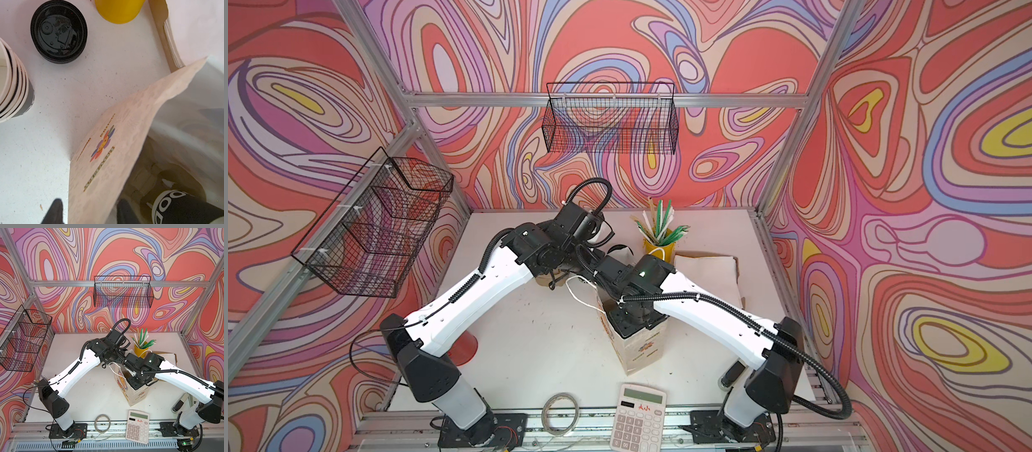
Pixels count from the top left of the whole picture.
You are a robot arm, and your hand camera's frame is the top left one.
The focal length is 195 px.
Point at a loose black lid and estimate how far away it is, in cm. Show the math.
Location: (58, 31)
Opposite edges: (31, 31), (87, 31)
Apparent size = 87 - 31 = 56 px
Physical size ~ 9.1 cm
Depth = focal length * physical size / apparent size = 195 * 9.1 / 56 = 31.7 cm
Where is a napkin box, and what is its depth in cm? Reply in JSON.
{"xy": [222, 20], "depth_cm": 34.7}
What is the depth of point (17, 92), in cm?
20.4
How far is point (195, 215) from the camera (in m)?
0.226
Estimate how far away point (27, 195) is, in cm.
32.5
